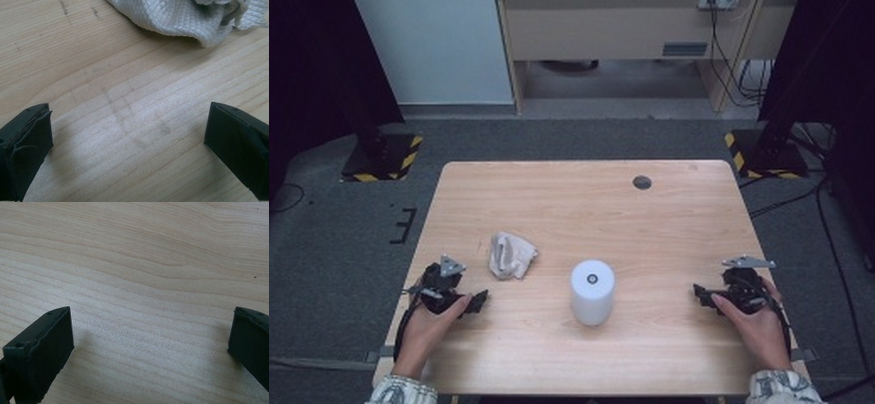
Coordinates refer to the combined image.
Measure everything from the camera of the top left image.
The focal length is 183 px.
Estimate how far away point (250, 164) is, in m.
0.064
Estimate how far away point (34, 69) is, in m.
0.123
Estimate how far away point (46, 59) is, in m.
0.126
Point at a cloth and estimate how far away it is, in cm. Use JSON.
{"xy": [192, 16], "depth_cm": 10.5}
